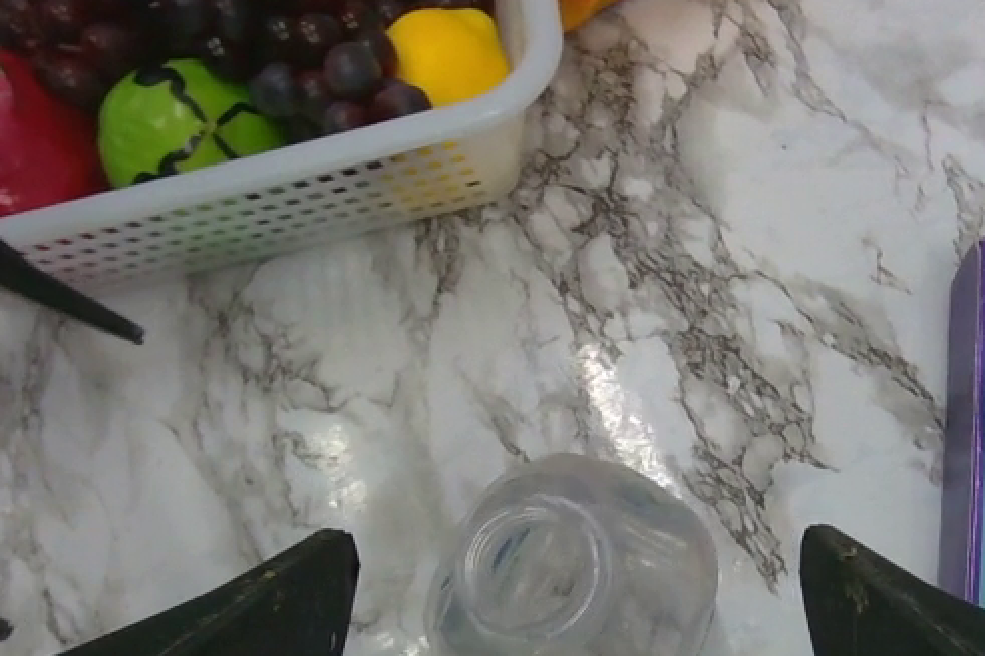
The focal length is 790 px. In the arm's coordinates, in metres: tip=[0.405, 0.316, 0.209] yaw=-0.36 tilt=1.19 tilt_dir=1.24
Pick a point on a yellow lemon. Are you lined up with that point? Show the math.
Yellow lemon: pixel (452, 59)
Going straight down, the gripper lands at: (637, 632)
Offset right in the image ≈ -0.067 m
Offset up in the image ≈ 0.228 m
Image right, in the arm's axes = (cos(yaw), sin(yaw)) = (cos(-0.36), sin(-0.36)) = (0.936, -0.352)
Image up, in the arm's axes = (-sin(yaw), cos(yaw)) = (0.352, 0.936)
Move = offset right × image right + offset up × image up = -0.067 × (0.936, -0.352) + 0.228 × (0.352, 0.936) = (0.018, 0.237) m
Goal = tip + move = (0.405, 0.316) + (0.018, 0.237) = (0.423, 0.553) m
Length of the move = √(0.018² + 0.237²) = 0.238 m
Lined up (within 0.02 m)? 0.238 ≥ 0.02, so no
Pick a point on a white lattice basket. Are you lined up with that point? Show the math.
White lattice basket: pixel (444, 159)
Going straight down, the gripper lands at: (637, 632)
Offset right in the image ≈ -0.071 m
Offset up in the image ≈ 0.185 m
Image right, in the arm's axes = (cos(yaw), sin(yaw)) = (cos(-0.36), sin(-0.36)) = (0.936, -0.352)
Image up, in the arm's axes = (-sin(yaw), cos(yaw)) = (0.352, 0.936)
Move = offset right × image right + offset up × image up = -0.071 × (0.936, -0.352) + 0.185 × (0.352, 0.936) = (-0.001, 0.198) m
Goal = tip + move = (0.405, 0.316) + (-0.001, 0.198) = (0.404, 0.514) m
Length of the move = √((-0.001)² + 0.198²) = 0.198 m
Lined up (within 0.02 m)? 0.198 ≥ 0.02, so no
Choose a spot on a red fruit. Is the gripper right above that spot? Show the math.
Red fruit: pixel (29, 153)
Going straight down, the gripper lands at: (637, 632)
Offset right in the image ≈ -0.251 m
Offset up in the image ≈ 0.197 m
Image right, in the arm's axes = (cos(yaw), sin(yaw)) = (cos(-0.36), sin(-0.36)) = (0.936, -0.352)
Image up, in the arm's axes = (-sin(yaw), cos(yaw)) = (0.352, 0.936)
Move = offset right × image right + offset up × image up = -0.251 × (0.936, -0.352) + 0.197 × (0.352, 0.936) = (-0.166, 0.273) m
Goal = tip + move = (0.405, 0.316) + (-0.166, 0.273) = (0.239, 0.589) m
Length of the move = √((-0.166)² + 0.273²) = 0.320 m
Lined up (within 0.02 m)? 0.320 ≥ 0.02, so no
